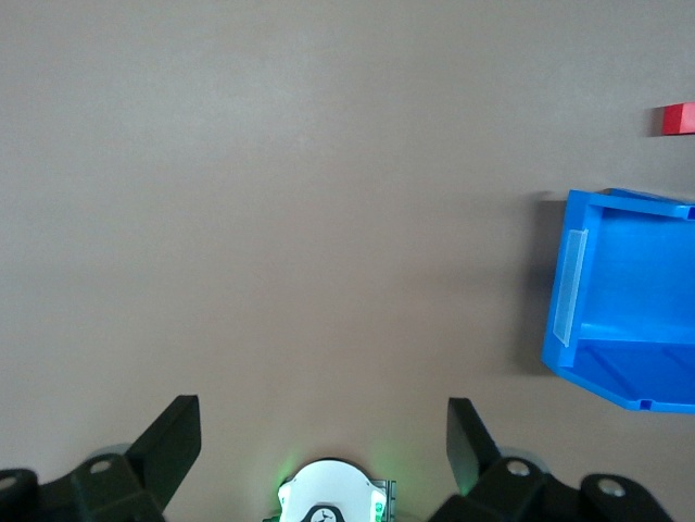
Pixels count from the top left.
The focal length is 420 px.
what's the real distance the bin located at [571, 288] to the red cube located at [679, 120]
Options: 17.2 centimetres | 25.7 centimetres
25.7 centimetres
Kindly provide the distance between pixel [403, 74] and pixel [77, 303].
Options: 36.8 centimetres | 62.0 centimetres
62.0 centimetres
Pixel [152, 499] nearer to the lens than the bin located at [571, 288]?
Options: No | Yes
Yes
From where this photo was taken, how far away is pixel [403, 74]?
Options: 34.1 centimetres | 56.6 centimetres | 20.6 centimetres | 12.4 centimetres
56.6 centimetres
